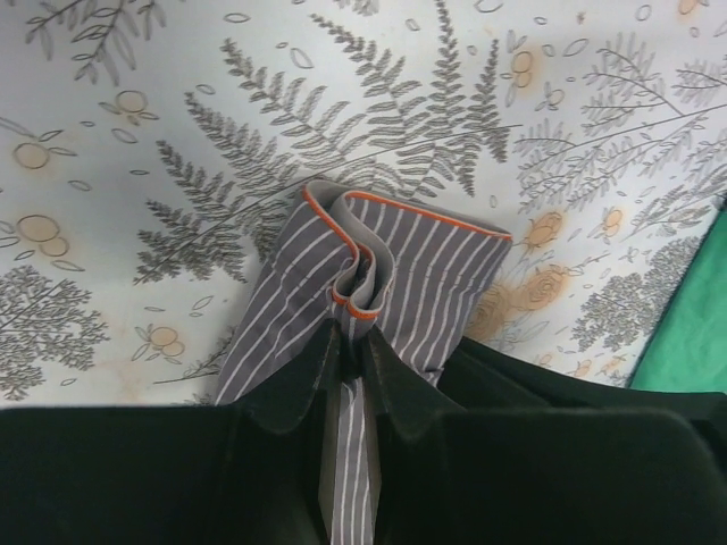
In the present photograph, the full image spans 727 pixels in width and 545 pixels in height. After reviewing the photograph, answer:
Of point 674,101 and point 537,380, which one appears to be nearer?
point 537,380

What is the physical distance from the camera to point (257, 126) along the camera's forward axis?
0.490 ft

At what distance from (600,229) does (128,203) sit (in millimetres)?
223

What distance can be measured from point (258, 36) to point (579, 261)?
197 millimetres

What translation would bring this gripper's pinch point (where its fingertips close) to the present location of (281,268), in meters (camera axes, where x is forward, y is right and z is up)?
(0.016, -0.026, 0.021)

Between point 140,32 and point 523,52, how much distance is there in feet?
0.434

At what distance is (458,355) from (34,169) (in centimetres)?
17.4

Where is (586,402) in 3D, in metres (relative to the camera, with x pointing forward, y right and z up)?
(0.169, 0.089, -0.048)

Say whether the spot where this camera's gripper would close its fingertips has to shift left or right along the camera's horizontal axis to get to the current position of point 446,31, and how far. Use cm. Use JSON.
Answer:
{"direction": "right", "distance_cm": 3.3}

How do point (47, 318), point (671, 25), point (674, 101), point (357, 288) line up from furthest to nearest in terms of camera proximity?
point (674, 101), point (671, 25), point (47, 318), point (357, 288)

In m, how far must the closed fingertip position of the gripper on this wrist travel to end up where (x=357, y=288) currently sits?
0.017

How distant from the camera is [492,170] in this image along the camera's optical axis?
19.1cm

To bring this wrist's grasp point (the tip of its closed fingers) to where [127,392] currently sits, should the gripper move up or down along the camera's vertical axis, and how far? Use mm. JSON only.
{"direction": "down", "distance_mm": 31}

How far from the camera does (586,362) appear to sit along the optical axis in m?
0.300

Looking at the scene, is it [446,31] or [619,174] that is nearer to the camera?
[446,31]

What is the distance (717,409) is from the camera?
144 millimetres

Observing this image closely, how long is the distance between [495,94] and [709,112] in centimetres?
12.6

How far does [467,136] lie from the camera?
178 millimetres

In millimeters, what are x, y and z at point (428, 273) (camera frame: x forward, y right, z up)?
(194, 32, 2)

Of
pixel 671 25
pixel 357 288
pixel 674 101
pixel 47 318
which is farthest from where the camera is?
pixel 674 101

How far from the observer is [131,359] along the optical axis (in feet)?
0.591

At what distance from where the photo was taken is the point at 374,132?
0.538ft

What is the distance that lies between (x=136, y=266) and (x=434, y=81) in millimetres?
127

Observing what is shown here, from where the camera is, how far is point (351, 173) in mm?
170

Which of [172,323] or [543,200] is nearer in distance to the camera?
[172,323]

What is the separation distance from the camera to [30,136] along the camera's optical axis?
0.129 meters

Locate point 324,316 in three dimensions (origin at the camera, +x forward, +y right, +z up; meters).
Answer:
(0.153, -0.010, -0.014)
